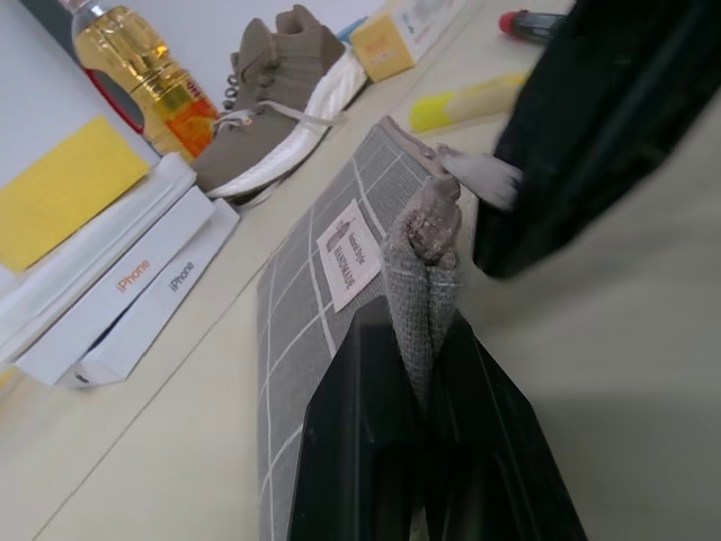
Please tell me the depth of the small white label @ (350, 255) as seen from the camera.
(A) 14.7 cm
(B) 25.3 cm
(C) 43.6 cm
A
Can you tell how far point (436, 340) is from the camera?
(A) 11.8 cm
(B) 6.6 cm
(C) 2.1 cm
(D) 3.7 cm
B
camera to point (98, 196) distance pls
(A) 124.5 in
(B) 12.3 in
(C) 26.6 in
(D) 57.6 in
B
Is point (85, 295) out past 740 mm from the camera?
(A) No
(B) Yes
A
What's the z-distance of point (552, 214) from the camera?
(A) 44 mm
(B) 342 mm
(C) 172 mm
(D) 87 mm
D
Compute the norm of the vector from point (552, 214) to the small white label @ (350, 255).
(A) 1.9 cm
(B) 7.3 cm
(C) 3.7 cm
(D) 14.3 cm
B
